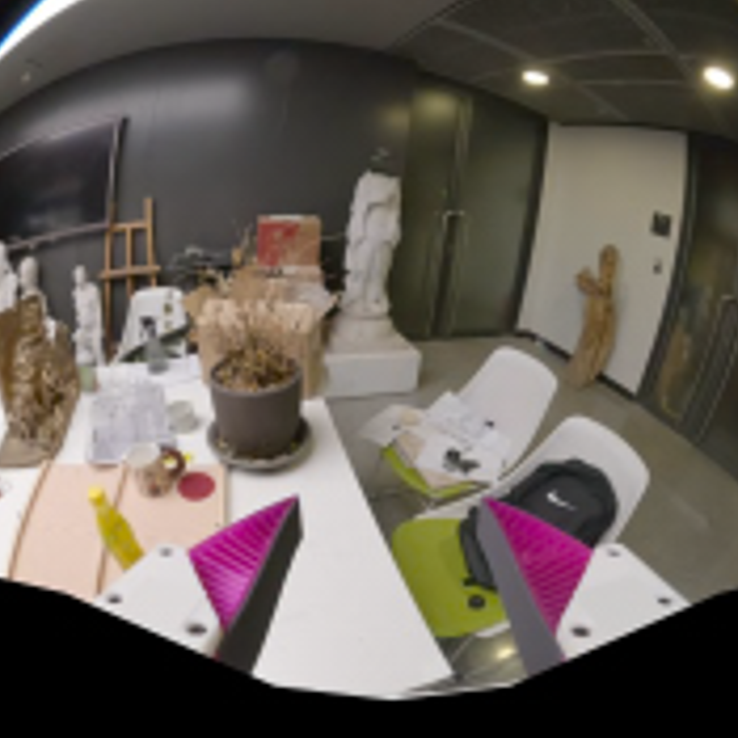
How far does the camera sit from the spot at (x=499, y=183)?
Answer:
Roughly 336.3cm.
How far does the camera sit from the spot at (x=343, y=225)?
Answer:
Roughly 283.2cm.
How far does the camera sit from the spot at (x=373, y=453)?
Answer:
Roughly 213.8cm.
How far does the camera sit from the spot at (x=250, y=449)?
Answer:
Roughly 83.0cm.
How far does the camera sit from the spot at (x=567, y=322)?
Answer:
Roughly 368.4cm.
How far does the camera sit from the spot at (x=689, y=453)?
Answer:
Roughly 223.2cm.
